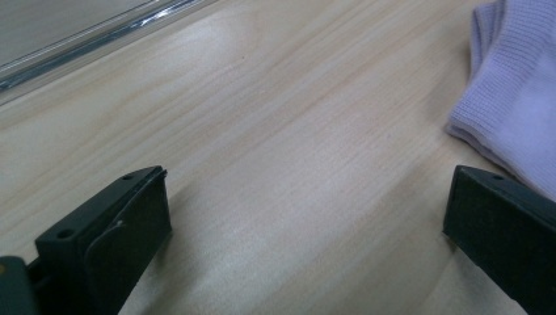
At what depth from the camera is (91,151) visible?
0.112 m

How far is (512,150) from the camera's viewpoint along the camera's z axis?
0.103 meters

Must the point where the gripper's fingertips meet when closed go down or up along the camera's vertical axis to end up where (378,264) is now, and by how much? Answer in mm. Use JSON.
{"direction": "down", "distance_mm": 28}

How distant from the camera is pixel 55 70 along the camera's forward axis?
12.9 centimetres

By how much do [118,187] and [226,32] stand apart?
0.330 ft

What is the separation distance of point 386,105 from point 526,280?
0.078 meters

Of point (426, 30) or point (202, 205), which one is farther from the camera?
point (426, 30)

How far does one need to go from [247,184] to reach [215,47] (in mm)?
72

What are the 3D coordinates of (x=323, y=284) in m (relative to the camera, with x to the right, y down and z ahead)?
(0.014, 0.040, 0.090)

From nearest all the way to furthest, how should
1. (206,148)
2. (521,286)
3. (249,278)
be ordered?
(521,286)
(249,278)
(206,148)

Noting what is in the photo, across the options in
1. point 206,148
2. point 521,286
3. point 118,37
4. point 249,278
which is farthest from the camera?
point 118,37

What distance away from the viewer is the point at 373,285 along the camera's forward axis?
0.090m

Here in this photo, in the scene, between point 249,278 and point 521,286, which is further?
point 249,278

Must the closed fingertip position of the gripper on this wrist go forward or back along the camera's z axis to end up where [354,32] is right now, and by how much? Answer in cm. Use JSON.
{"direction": "forward", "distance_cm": 2.8}

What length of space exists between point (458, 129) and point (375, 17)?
0.240ft

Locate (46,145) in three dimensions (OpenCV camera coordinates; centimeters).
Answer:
(-9.3, -0.5, 11.3)

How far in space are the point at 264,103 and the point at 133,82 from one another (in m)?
0.060

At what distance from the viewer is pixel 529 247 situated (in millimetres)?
62

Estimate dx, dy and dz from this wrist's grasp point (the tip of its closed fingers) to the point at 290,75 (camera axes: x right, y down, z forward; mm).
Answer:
(-4, -45, 15)

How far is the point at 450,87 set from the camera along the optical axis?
12.7 cm

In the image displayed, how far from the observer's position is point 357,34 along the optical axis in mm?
141

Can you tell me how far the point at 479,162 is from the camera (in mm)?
110

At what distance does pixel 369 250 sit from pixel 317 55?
8.9cm

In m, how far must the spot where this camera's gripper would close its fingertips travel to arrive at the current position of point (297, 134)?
0.017

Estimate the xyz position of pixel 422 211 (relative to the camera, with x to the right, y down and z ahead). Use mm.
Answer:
(52, 19, 101)

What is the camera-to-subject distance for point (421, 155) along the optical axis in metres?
0.111

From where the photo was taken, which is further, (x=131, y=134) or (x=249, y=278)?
(x=131, y=134)
